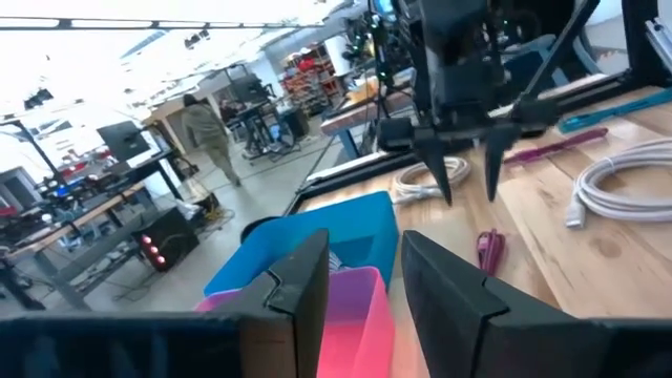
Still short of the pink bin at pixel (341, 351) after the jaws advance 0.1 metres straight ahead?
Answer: yes
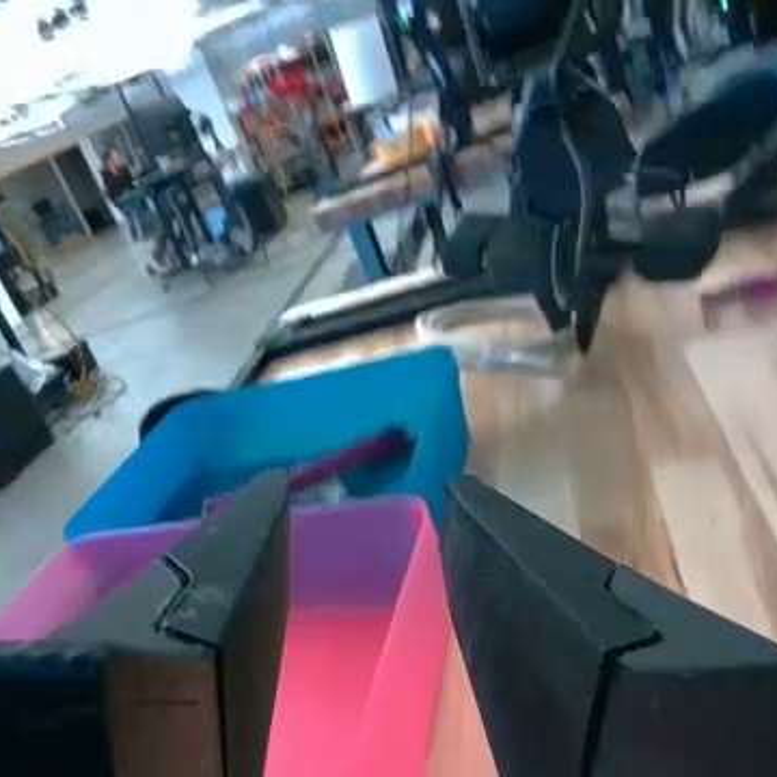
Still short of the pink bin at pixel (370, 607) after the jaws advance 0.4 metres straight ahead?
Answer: no
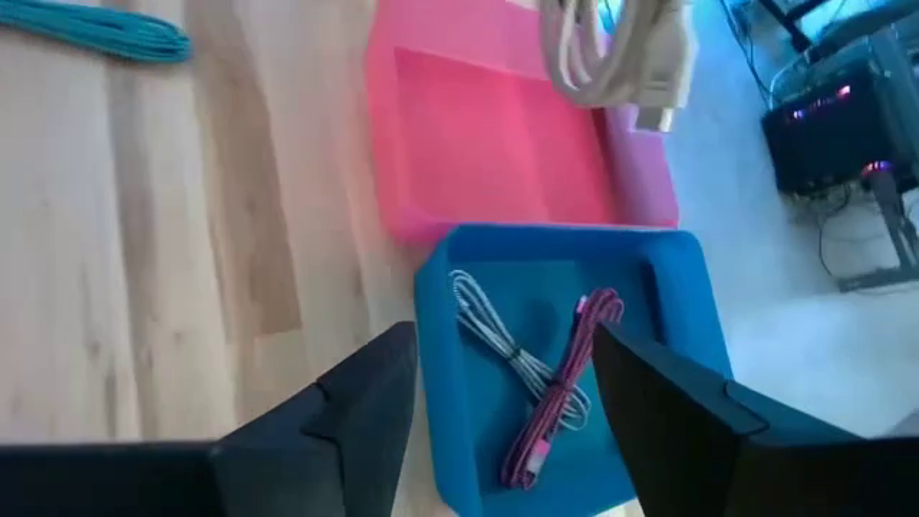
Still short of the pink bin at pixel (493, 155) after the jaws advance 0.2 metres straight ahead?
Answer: yes
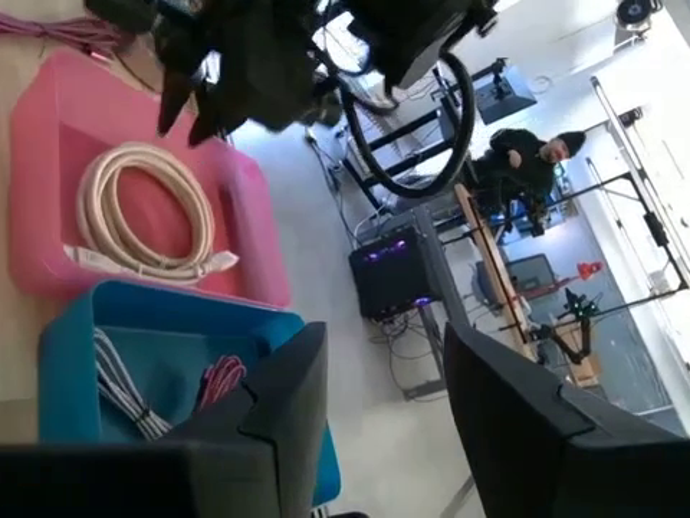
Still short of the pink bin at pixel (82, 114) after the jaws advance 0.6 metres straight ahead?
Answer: no
